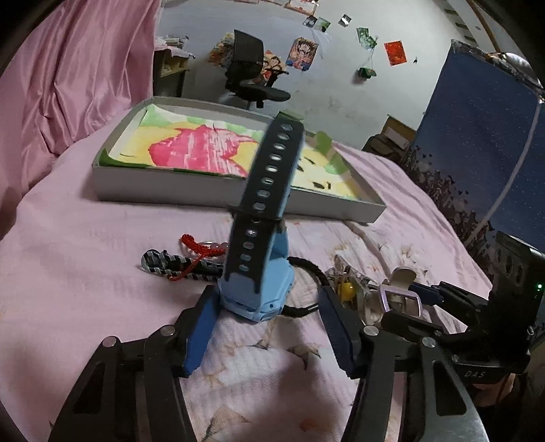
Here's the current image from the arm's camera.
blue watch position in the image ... (257, 292)
